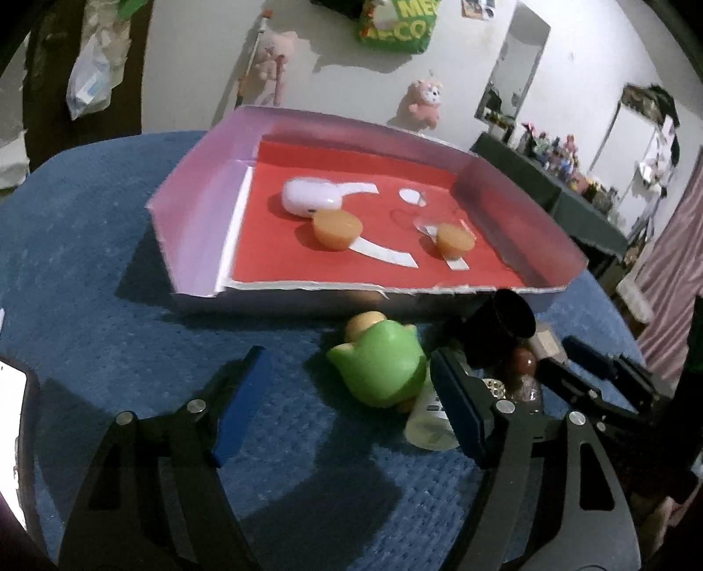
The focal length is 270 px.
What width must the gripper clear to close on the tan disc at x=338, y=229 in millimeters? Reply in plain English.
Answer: I'd put it at 37 mm.
